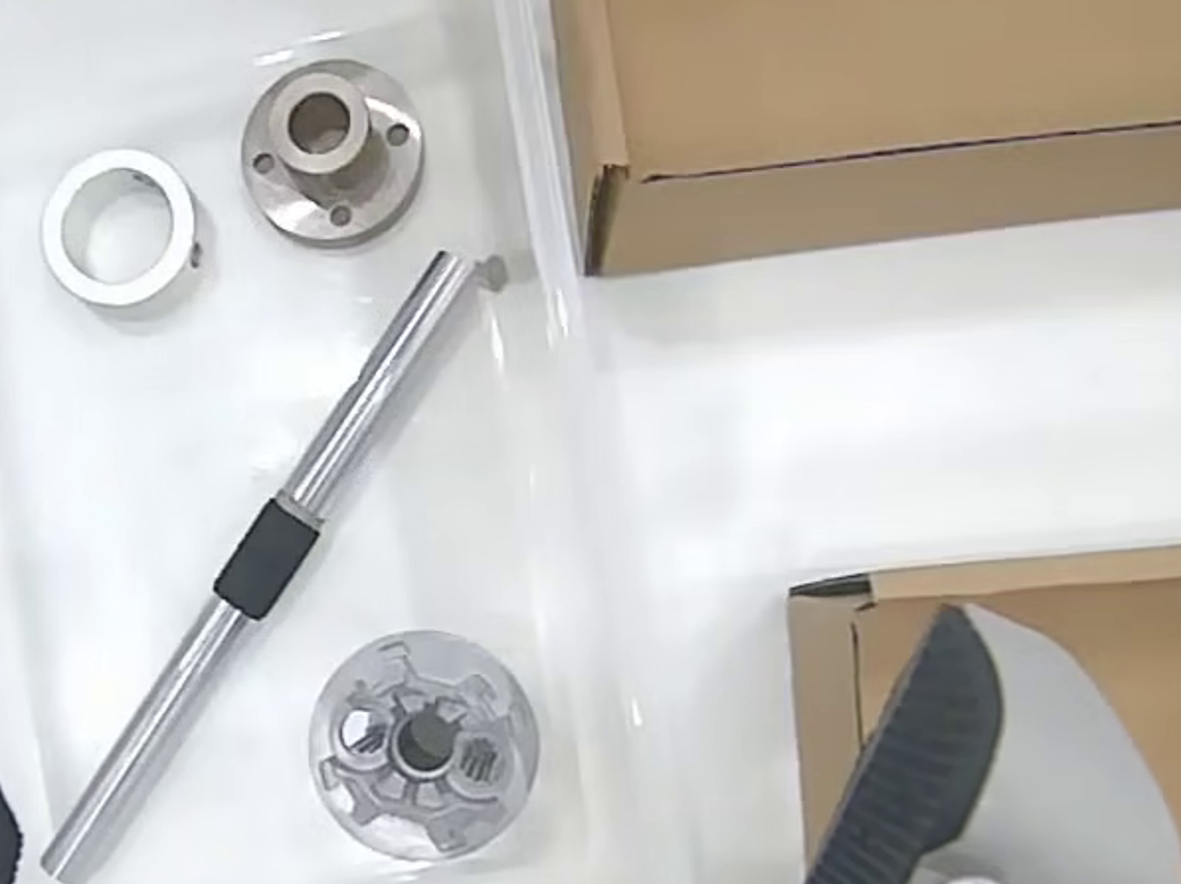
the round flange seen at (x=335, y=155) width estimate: 5.8 centimeters.
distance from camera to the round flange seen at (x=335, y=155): 29.0 centimeters.
